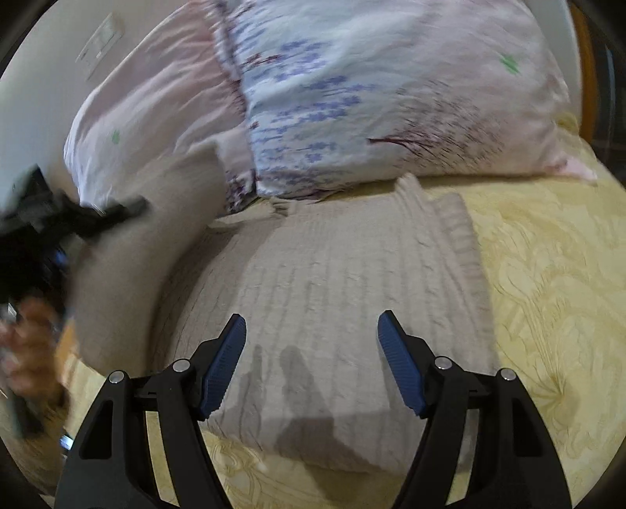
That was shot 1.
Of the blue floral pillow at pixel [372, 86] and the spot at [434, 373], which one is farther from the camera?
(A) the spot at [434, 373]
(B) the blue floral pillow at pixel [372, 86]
B

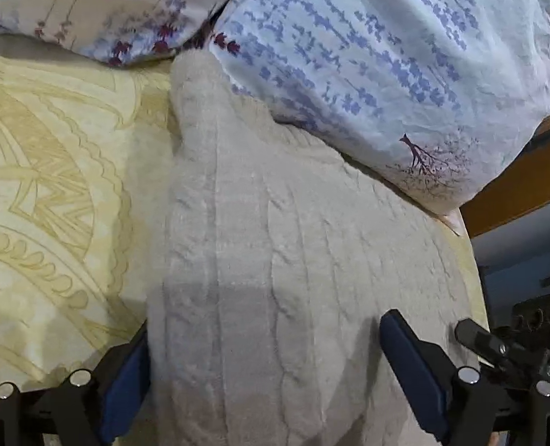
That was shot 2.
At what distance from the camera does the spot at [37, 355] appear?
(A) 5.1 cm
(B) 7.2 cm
B

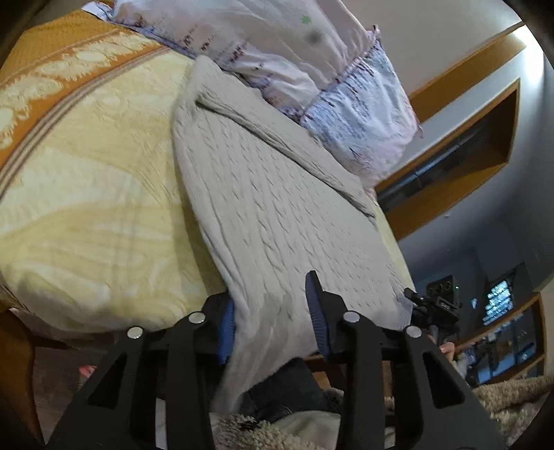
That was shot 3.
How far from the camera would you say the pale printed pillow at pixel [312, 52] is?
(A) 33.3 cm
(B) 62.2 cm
A

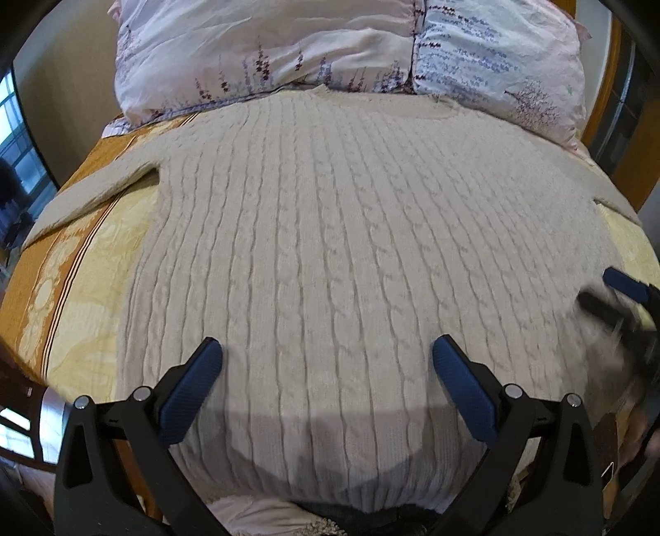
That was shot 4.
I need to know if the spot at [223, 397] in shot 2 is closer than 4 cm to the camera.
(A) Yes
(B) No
B

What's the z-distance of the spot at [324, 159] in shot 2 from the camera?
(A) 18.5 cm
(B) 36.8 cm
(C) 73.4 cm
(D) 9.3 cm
A

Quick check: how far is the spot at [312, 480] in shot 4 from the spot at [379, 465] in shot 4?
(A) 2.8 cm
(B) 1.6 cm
A

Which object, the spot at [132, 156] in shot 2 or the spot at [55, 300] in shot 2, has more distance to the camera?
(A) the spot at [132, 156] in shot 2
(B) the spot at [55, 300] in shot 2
A

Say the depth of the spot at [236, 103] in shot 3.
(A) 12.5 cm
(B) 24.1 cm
B

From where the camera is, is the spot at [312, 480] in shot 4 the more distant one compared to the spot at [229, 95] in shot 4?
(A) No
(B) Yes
A

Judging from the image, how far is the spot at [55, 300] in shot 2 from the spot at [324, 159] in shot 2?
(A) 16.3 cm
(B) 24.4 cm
A

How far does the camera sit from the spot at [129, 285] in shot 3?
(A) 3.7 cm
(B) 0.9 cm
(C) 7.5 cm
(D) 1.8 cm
C

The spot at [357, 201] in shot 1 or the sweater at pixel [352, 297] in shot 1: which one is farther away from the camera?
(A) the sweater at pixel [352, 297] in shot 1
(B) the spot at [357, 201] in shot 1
B

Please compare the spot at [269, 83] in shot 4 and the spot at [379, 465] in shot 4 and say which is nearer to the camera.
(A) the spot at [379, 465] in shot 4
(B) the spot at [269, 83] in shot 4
A

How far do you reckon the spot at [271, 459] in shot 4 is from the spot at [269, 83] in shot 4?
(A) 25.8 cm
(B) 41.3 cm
B

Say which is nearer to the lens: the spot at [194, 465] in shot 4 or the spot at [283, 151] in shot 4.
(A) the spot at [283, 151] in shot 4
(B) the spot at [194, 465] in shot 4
B

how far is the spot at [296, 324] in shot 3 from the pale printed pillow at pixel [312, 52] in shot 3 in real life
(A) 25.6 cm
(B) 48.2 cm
B

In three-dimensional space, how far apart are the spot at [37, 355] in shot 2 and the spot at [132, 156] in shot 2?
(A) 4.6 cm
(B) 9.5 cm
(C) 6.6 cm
B

